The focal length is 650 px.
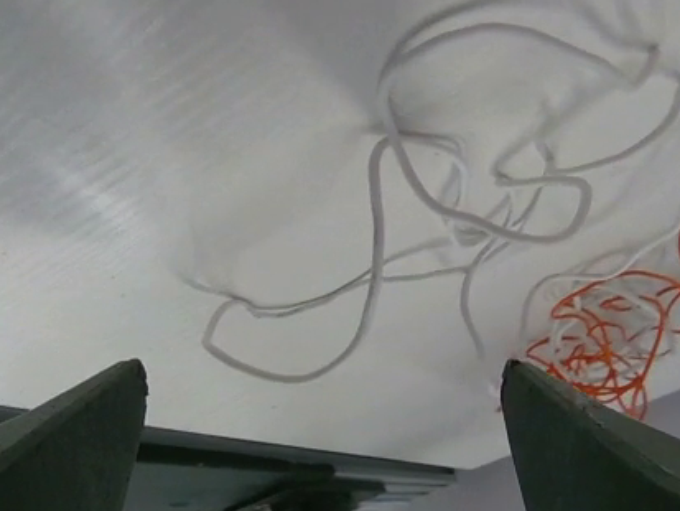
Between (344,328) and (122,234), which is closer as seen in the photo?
(122,234)

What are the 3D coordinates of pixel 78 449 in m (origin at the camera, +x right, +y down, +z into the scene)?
(-0.044, 0.033, 0.107)

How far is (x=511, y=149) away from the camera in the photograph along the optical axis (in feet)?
0.604

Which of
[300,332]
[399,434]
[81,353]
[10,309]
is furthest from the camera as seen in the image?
[399,434]

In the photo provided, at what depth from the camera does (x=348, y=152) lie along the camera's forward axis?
164 millimetres

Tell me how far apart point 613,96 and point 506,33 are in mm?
49

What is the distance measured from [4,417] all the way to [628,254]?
0.274 m

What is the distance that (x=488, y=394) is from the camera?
470 mm

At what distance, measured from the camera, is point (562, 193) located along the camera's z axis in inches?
8.52

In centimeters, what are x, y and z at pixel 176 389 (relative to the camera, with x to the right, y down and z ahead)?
(-7.2, 6.0, 28.3)

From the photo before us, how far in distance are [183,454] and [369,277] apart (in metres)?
0.196

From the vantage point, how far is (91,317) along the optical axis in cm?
20.3

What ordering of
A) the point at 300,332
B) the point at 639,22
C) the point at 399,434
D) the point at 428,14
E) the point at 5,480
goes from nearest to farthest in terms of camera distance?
1. the point at 5,480
2. the point at 428,14
3. the point at 639,22
4. the point at 300,332
5. the point at 399,434

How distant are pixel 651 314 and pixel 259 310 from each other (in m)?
0.261

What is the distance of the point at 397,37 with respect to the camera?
135mm

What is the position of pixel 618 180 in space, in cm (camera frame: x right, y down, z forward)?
(9.4, -2.5, 22.0)

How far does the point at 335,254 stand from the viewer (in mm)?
210

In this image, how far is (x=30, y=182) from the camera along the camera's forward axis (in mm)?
141

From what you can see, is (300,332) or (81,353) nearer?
(81,353)

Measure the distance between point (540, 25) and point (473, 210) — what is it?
2.95 inches

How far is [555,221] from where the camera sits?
0.235 metres
